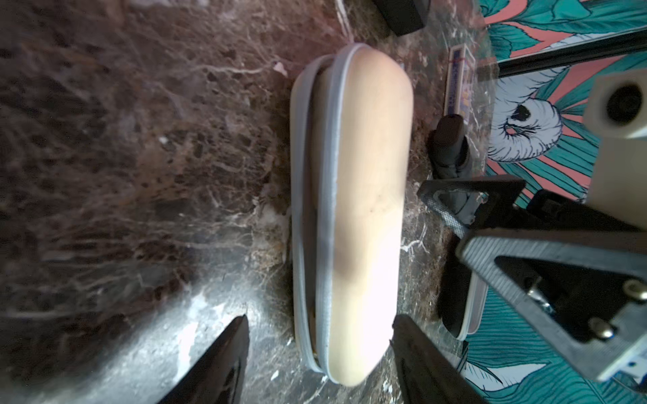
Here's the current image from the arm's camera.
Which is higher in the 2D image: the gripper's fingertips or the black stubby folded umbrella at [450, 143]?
The black stubby folded umbrella at [450, 143] is higher in the 2D image.

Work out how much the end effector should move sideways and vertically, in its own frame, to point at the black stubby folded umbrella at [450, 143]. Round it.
To center the black stubby folded umbrella at [450, 143] on the tool axis, the gripper moves 15 centimeters right and 2 centimeters up.

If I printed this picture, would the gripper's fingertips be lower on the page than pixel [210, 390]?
No.

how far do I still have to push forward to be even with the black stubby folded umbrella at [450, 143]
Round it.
The fingertips would draw even with the black stubby folded umbrella at [450, 143] after a forward move of 19 centimeters.

